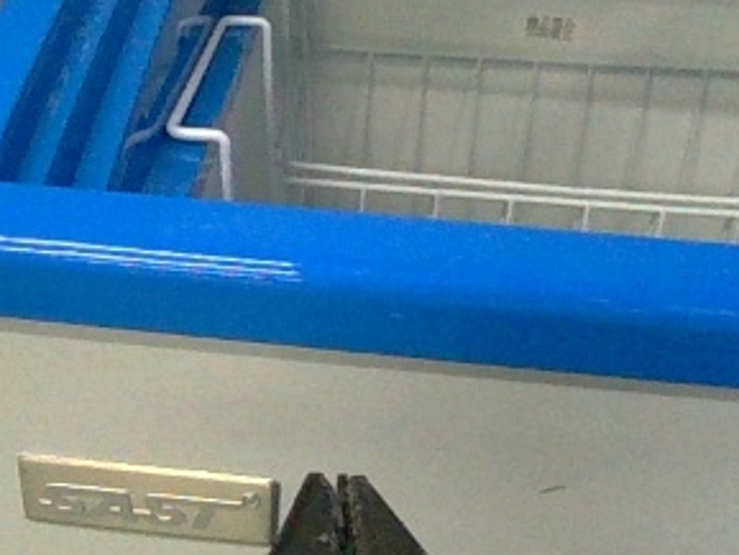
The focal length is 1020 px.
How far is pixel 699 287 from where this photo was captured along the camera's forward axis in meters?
0.247

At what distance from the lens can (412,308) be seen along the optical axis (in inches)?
9.59

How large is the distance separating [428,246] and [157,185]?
12.8 cm

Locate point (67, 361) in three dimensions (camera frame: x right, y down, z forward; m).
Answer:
(-0.079, 0.022, 0.259)

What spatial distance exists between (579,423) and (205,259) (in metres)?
0.102

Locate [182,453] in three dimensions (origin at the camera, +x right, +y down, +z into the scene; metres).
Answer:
(-0.051, 0.048, 0.273)

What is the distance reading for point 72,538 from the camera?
29.0 cm

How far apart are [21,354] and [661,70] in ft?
2.003

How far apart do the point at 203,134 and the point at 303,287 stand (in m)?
0.139

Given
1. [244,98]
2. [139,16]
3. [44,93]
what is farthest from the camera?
[244,98]

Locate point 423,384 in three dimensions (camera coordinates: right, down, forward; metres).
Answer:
(0.013, 0.027, 0.258)

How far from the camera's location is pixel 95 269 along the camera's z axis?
0.242 metres

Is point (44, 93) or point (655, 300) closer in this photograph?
point (655, 300)

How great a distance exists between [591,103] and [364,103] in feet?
0.546

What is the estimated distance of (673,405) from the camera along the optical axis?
0.261m

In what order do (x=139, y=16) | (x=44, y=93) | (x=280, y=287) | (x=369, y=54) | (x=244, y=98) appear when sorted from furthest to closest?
(x=369, y=54), (x=244, y=98), (x=139, y=16), (x=44, y=93), (x=280, y=287)

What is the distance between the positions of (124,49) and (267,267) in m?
0.149

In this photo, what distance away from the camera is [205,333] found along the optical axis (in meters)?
0.250

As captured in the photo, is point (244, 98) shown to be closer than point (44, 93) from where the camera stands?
No

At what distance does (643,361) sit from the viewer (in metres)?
0.250

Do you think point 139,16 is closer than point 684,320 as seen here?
No

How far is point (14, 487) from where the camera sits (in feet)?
0.924

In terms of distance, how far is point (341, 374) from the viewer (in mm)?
258
